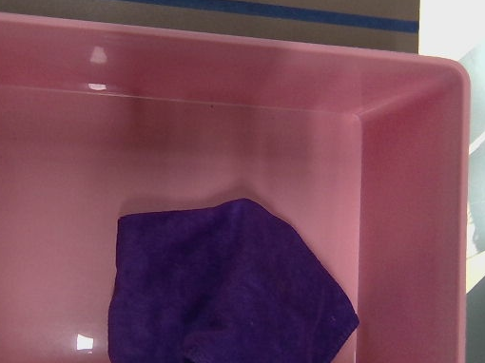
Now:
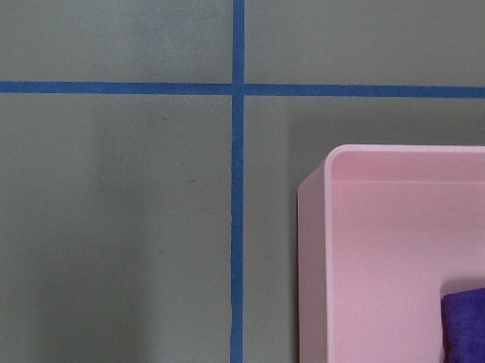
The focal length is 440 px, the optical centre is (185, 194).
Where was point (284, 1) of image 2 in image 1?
out of view
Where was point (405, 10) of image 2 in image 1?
out of view
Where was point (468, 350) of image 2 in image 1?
[124, 278]
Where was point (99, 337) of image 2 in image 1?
out of view
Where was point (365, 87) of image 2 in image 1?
out of view
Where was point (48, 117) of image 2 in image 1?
out of view
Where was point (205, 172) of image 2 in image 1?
out of view
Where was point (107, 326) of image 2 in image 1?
out of view
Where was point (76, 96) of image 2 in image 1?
out of view
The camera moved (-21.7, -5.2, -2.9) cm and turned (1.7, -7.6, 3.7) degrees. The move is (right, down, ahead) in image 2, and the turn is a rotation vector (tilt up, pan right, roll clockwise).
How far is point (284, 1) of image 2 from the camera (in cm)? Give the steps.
Match in image 1: out of view, so can't triangulate
Depth: about 38.3 cm
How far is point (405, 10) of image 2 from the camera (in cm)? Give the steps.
Match in image 1: out of view, so can't triangulate
Depth: about 38.2 cm
